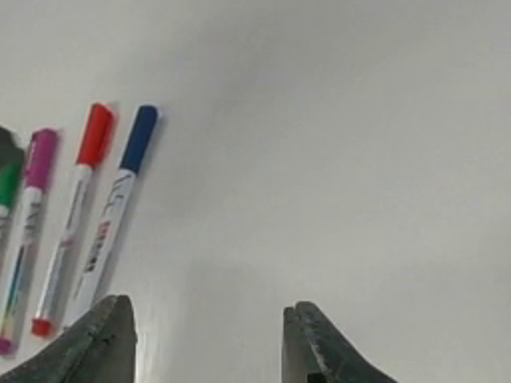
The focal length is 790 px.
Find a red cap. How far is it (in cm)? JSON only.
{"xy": [96, 136], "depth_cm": 45.6}
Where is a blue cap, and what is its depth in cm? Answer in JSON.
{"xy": [146, 118], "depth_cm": 44.4}
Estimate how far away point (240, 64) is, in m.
0.444
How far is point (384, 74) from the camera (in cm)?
39.9
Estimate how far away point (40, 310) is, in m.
0.416
